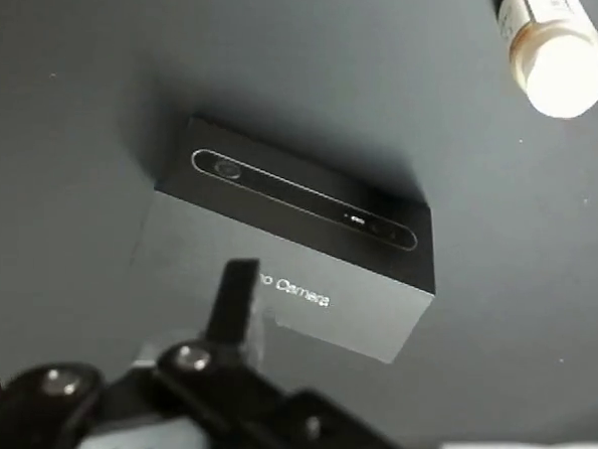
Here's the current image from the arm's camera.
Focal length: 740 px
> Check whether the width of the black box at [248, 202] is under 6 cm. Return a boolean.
False
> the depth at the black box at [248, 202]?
Approx. 50.1 cm.
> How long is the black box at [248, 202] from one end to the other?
Approx. 19.6 cm.
